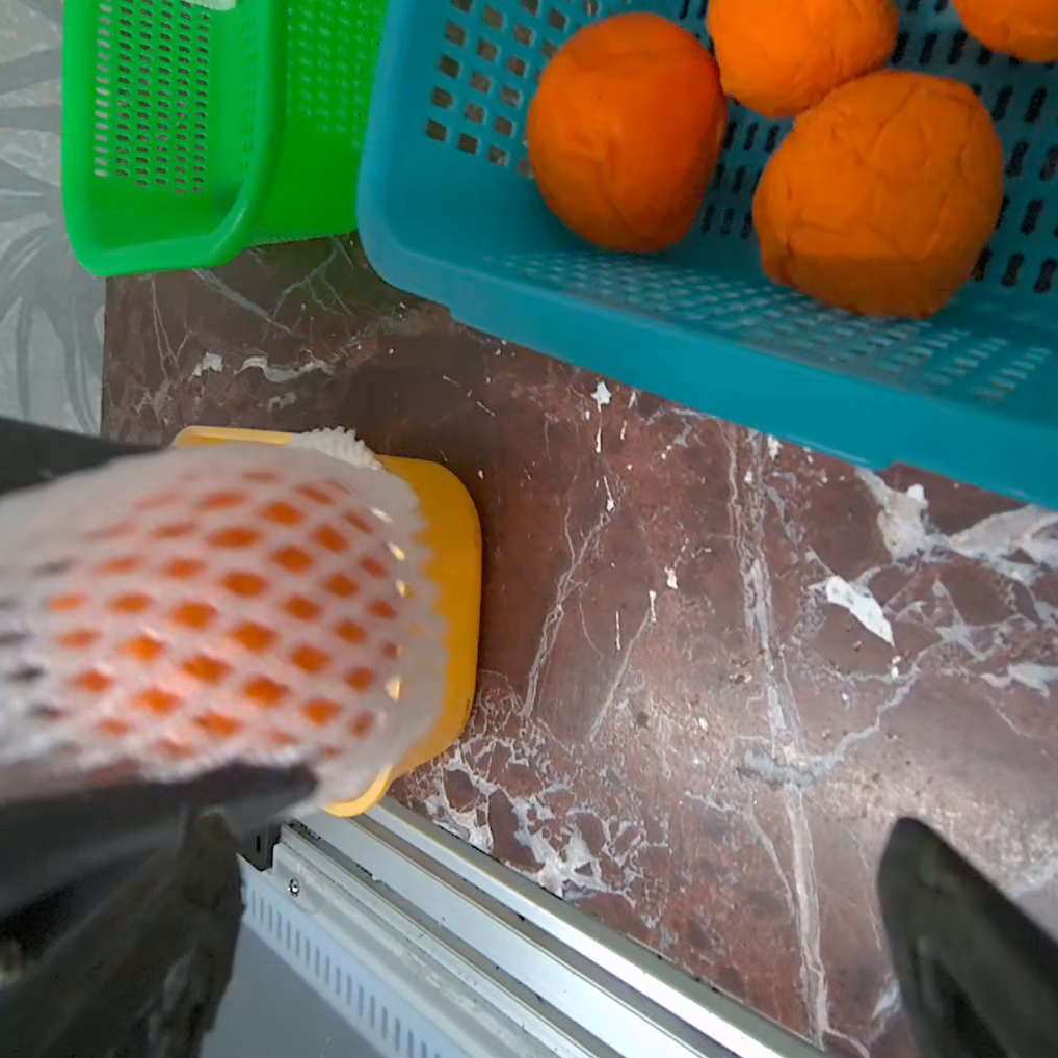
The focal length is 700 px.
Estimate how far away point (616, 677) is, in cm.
30.9
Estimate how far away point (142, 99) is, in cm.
48.9
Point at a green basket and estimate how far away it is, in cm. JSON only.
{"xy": [211, 105], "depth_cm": 51.6}
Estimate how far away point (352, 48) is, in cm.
36.7
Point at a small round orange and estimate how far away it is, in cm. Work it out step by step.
Position in the image: (626, 117)
Endpoints: (534, 98), (716, 161)
Apparent size = sqrt((716 - 534)^2 + (161 - 98)^2) = 193 px
True size: about 6.6 cm
Distance from the camera = focal length * true size / apparent size = 700 * 6.6 / 193 = 23.9 cm
